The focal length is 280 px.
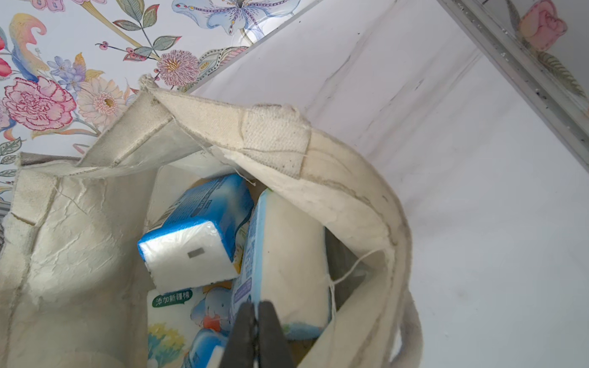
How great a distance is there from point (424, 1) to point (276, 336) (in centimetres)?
46.5

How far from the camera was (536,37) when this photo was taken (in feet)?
1.193

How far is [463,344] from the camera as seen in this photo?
0.983 feet

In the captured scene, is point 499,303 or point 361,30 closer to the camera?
point 499,303

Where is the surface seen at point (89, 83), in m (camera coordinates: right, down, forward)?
(-0.429, -0.196, 0.522)

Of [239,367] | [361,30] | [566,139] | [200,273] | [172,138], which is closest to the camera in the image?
[239,367]

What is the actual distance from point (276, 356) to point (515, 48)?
0.469 metres

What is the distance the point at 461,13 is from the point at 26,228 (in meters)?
0.549

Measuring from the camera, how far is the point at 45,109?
535 millimetres

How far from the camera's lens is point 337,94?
42.2 centimetres

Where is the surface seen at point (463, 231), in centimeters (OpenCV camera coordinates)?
(16.8, 4.3, 32.2)

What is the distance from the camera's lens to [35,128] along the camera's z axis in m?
0.563

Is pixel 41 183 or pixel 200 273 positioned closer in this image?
pixel 41 183

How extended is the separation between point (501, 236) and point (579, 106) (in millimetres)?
173

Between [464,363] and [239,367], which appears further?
[464,363]

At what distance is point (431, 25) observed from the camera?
393 millimetres

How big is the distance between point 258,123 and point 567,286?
30.0cm

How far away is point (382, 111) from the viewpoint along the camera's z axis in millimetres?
389

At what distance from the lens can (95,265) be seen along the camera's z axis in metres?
0.284

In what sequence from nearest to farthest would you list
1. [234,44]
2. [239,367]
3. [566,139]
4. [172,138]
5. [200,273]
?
[239,367] → [172,138] → [200,273] → [566,139] → [234,44]

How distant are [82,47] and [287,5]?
395mm

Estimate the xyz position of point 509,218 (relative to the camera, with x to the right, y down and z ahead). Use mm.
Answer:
(204, 28, 310)

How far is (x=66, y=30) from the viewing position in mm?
426
